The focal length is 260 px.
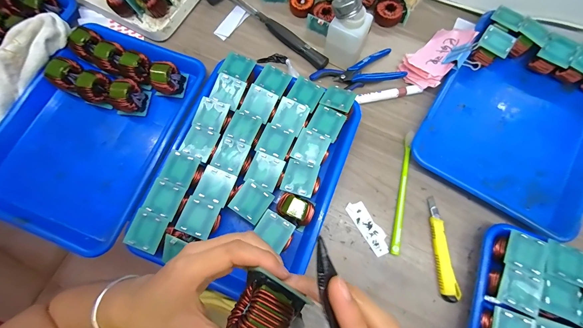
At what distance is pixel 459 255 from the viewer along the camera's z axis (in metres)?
0.38

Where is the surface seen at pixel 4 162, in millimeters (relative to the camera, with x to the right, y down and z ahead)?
(-447, -2, 402)

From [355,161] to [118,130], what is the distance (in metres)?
0.39

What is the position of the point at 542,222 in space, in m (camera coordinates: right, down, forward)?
(0.377, 0.088, 0.388)

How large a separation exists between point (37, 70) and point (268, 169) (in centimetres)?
41.4

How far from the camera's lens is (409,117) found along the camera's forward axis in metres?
0.43

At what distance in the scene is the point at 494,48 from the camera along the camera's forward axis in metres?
0.41

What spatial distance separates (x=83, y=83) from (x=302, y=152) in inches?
14.05

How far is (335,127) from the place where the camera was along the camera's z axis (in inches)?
14.82

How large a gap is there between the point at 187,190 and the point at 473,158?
44.2cm

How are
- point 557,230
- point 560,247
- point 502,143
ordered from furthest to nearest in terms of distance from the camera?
point 502,143 → point 557,230 → point 560,247

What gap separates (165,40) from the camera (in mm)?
480

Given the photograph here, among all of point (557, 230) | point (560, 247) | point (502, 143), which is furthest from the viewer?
point (502, 143)

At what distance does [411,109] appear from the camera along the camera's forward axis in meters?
0.44

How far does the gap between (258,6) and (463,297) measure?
596 millimetres

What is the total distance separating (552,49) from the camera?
41.7cm

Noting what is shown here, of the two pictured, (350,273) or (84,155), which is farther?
(84,155)

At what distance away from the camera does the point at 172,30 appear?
46.9 cm

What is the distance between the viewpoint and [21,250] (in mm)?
1276

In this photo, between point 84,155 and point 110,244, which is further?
point 84,155

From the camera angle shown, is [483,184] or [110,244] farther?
[483,184]

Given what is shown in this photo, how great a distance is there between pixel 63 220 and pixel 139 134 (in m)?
0.16

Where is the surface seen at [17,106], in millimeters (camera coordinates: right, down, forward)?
(-435, -91, 410)
